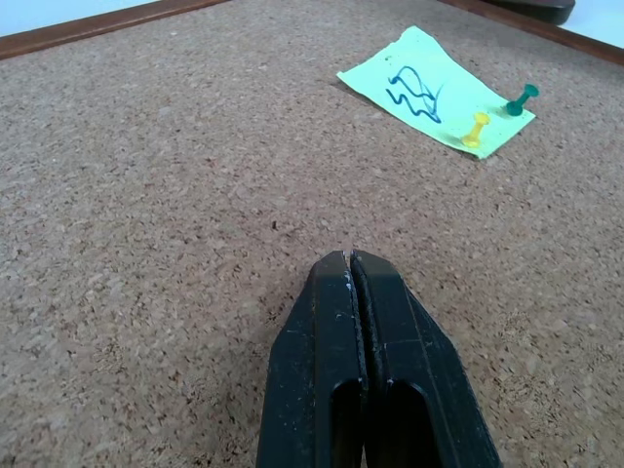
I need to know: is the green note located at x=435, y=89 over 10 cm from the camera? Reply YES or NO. YES
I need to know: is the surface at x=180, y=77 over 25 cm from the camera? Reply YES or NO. NO
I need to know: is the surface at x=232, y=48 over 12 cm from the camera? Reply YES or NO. YES
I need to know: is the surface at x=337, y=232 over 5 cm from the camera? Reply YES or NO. YES
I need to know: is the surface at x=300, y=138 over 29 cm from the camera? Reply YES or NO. NO
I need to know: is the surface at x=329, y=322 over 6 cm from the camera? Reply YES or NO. YES
